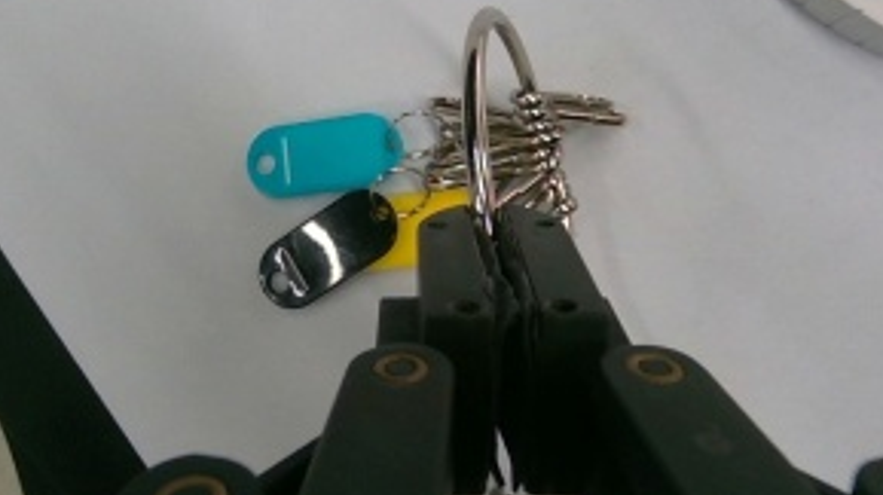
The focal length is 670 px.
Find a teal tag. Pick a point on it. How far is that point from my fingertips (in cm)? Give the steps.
Where the fingertips would meet: pixel (482, 261), depth: about 11.2 cm
Teal tag: pixel (325, 154), depth: about 19.5 cm
Ahead = object depth - fingertip depth = 19.5 - 11.2 = 8.3 cm
Right of the fingertips: about -3.9 cm
Down from the fingertips: about -2.6 cm
Straight-line distance = sqrt(ahead^2 + right^2 + down^2) = sqrt(8.3^2 + (-3.9)^2 + (-2.6)^2) = 9.5 cm
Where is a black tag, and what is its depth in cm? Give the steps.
Location: (343, 239)
Edge pixels: (267, 289), (389, 208)
Size in the image = sqrt((389 - 267)^2 + (289 - 208)^2) = 146 px
Real size: about 4.5 cm
Distance from the camera = focal length * real size / size in the image = 670 * 4.5 / 146 = 20.7 cm
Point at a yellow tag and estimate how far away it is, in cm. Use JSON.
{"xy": [392, 261], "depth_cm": 20.0}
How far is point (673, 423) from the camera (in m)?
0.063
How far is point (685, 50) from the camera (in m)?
0.195
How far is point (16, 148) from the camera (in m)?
0.211
